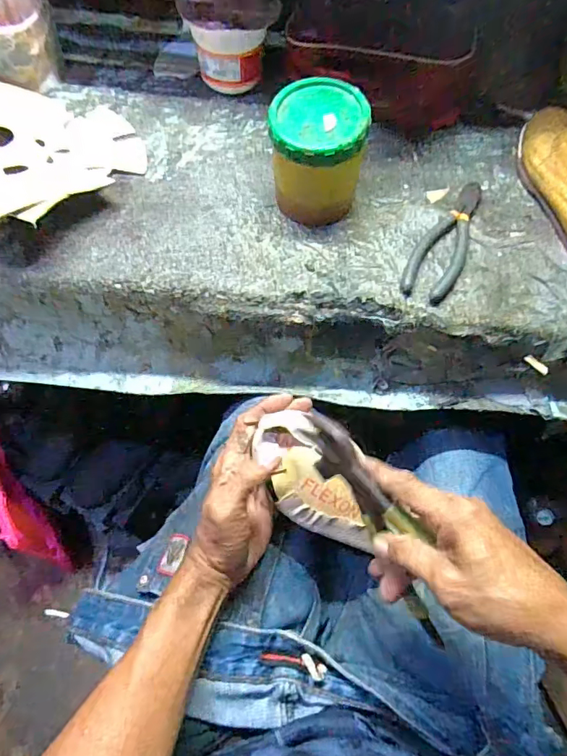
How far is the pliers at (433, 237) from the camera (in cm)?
50.3
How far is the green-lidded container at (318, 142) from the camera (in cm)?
48.4
